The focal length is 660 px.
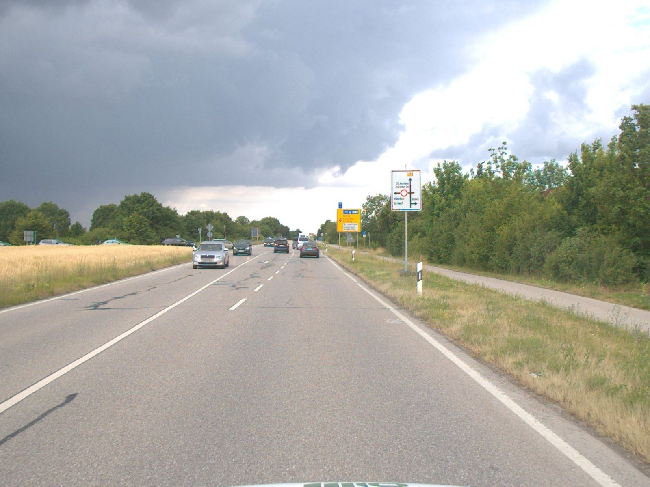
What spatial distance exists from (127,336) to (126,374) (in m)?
3.18

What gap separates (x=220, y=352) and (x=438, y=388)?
11.2 ft

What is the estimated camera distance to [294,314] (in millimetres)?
13839

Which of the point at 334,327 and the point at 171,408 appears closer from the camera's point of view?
the point at 171,408

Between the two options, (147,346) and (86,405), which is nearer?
(86,405)

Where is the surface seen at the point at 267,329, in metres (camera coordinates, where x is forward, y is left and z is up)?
(11.40, 0.99, -1.43)

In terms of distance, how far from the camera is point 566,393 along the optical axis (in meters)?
6.37

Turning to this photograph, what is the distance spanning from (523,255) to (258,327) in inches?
882

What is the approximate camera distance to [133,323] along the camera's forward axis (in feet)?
40.2

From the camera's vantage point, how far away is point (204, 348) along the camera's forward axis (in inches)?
368

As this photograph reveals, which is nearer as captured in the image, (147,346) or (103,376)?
(103,376)

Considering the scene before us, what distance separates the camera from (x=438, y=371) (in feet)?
25.7

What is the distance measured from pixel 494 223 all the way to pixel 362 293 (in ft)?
62.5

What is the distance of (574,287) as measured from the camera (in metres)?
21.6

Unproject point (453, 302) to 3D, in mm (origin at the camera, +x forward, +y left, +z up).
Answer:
(14590, -2862, -1259)

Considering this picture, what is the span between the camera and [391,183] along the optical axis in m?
26.6

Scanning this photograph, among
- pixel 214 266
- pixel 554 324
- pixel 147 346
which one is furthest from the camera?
pixel 214 266

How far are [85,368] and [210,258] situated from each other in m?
28.7

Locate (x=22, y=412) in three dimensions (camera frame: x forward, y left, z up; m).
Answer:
(5.81, 2.68, -1.43)

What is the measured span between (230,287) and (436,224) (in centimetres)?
3177

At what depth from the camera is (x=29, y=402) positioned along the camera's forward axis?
6.22 meters

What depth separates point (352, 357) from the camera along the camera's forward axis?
8.73m

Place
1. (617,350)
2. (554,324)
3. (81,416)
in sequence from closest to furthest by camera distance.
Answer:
(81,416)
(617,350)
(554,324)
